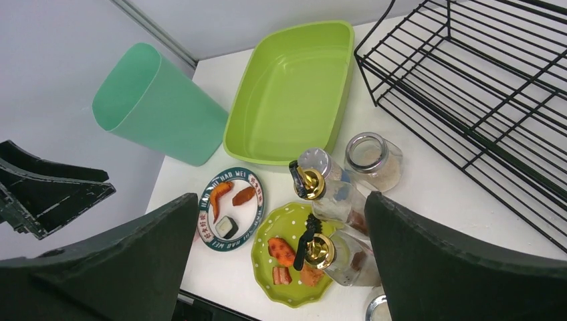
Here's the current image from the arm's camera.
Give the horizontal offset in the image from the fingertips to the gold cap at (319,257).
Close to 0.036 meters to the right.
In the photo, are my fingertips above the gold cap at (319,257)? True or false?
True.
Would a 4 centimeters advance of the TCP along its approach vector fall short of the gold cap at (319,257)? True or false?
false
